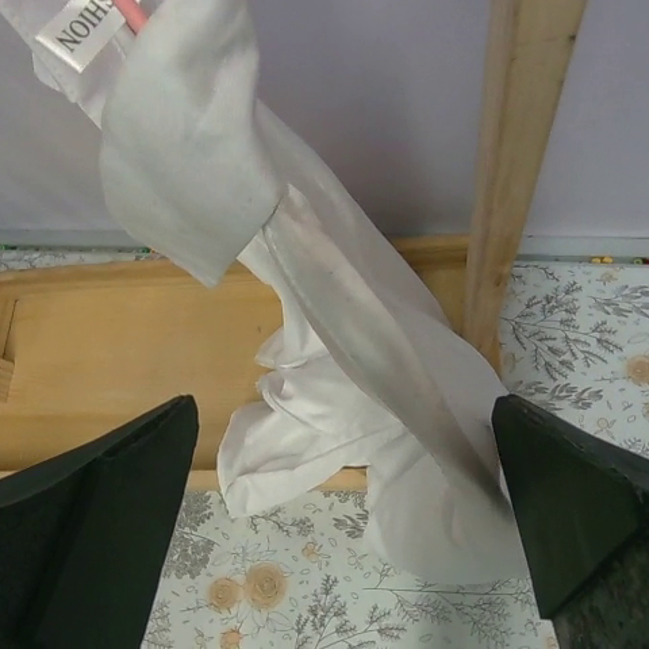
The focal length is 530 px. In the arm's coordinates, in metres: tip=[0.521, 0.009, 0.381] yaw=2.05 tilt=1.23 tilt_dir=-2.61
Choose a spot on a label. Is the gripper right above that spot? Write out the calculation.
Label: pixel (83, 26)
Spot straight below the gripper: (405, 472)
Offset right in the image ~ -0.069 m
Offset up in the image ~ 0.100 m
Image right, in the arm's axes = (cos(yaw), sin(yaw)) = (cos(2.05), sin(2.05)) = (-0.461, 0.887)
Image up, in the arm's axes = (-sin(yaw), cos(yaw)) = (-0.887, -0.461)
Move = offset right * image right + offset up * image up = -0.069 * (-0.461, 0.887) + 0.100 * (-0.887, -0.461) = (-0.057, -0.107) m
New position = tip + move = (0.521, 0.009) + (-0.057, -0.107) = (0.464, -0.098) m
Distance to move = sqrt((-0.057)**2 + (-0.107)**2) = 0.121 m
Lined up (within 0.02 m)? 0.121 >= 0.02, so no
